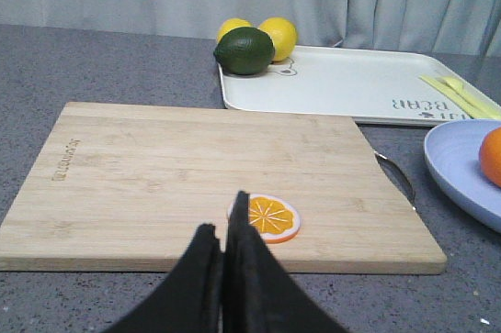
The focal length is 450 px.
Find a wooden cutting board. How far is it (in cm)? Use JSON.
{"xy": [212, 175], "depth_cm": 40.5}
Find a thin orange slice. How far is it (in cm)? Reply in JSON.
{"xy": [266, 216], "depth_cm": 35.6}
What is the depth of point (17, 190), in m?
0.39
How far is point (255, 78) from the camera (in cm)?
65.7
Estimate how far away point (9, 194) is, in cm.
38.4
